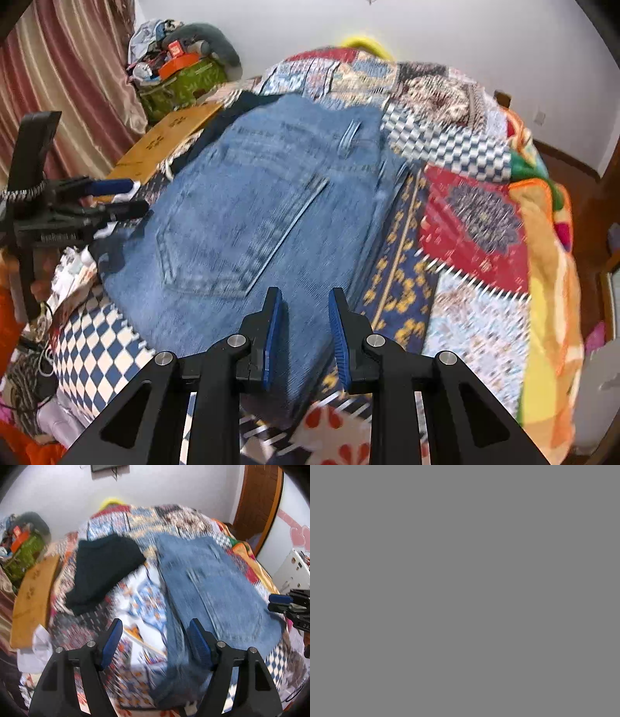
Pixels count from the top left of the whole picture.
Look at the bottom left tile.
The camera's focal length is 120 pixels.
the folded black garment at (104, 566) depth from viewpoint: 0.31 m
the blue jeans at (209, 589) depth from viewpoint: 0.16 m
distance camera to the patchwork quilt at (139, 601): 0.21 m
lens-to-spot at (241, 526) distance: 1.53 m
the spot at (142, 686) vs the spot at (163, 617) nearer: the spot at (142, 686)
camera range to the spot at (138, 569): 0.28 m
